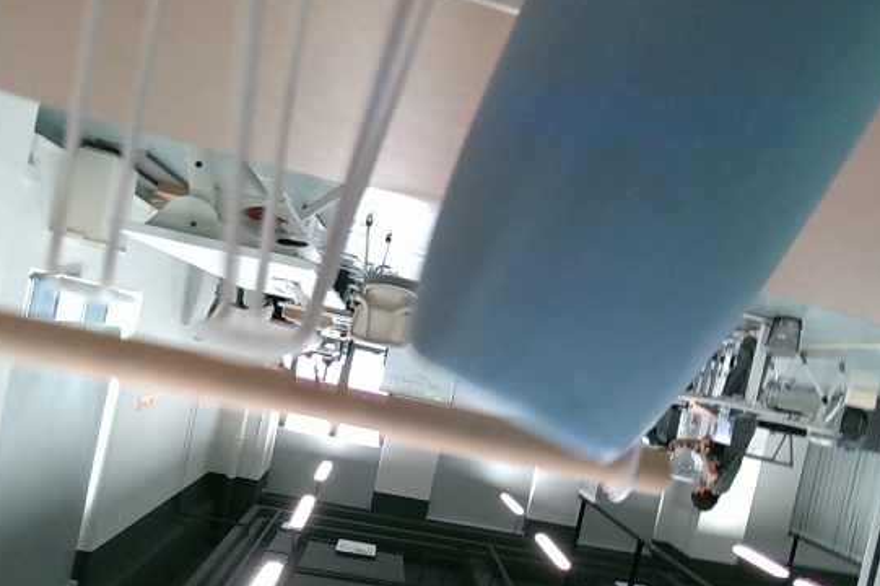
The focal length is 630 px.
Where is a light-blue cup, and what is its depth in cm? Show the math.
Pixel: (679, 205)
Edge pixels: (500, 59), (790, 243)
Apparent size = √((790 − 500)² + (243 − 59)²) = 343 px
Real size ≈ 7.3 cm
Depth = focal length × real size ÷ apparent size = 630 × 7.3 ÷ 343 = 13.4 cm
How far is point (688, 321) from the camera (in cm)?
13.1
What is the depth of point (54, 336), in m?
0.17
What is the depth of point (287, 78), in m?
0.36
